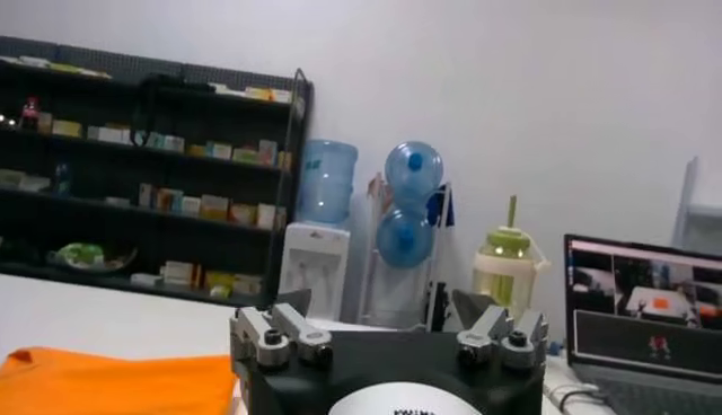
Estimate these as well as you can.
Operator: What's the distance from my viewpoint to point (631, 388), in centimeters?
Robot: Close to 57.9 cm.
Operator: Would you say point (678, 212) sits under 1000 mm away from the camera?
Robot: Nope
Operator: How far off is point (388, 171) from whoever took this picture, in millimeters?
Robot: 1715 mm from the camera.
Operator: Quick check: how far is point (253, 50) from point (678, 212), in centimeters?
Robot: 254.2 cm
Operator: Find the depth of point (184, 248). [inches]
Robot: 81.0 in.
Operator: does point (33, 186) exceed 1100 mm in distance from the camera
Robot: Yep
